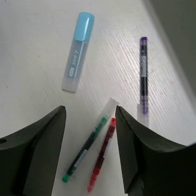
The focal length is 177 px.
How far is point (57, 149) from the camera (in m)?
0.12
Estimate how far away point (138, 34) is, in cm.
26.2
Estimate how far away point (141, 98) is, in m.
0.26
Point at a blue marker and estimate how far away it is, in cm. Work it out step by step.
Location: (77, 53)
Edges: (68, 91), (87, 12)
Span in pixels = √((87 - 68)² + (91 - 12)²) = 81 px
Real span ≈ 11.8 cm
Depth = focal length × real span / span in pixels = 177 × 11.8 / 81 = 25.8 cm
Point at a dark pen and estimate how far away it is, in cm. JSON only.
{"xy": [143, 75], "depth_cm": 25.1}
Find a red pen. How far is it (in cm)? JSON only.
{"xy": [102, 156], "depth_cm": 25.4}
